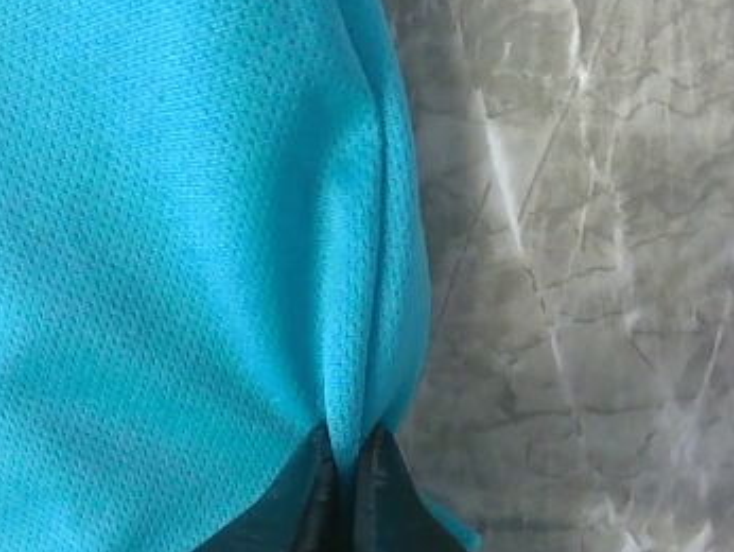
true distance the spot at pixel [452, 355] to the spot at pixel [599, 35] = 5.6 cm
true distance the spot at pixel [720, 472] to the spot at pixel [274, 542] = 8.6 cm
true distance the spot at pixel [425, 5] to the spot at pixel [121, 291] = 6.6 cm
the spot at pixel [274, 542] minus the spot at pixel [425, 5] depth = -3.7 cm
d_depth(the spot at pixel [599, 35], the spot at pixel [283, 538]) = 3.2 cm
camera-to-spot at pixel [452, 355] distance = 14.4 cm
